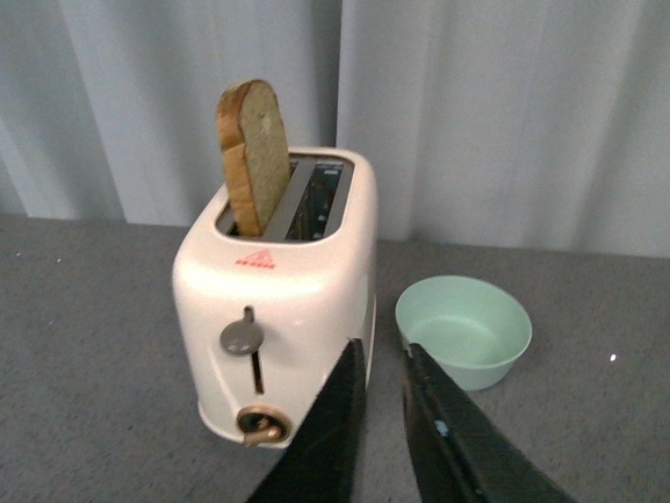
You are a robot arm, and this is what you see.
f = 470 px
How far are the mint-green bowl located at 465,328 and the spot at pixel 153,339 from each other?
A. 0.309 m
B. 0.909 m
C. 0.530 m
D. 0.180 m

A.

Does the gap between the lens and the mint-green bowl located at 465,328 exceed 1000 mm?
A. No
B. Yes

A.

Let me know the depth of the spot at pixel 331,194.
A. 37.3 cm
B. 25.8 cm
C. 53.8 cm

A.

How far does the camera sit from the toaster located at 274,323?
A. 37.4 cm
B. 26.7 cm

B.

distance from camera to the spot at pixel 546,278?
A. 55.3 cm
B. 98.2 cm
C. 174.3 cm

A.

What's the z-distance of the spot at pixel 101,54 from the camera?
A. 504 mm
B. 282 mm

A.

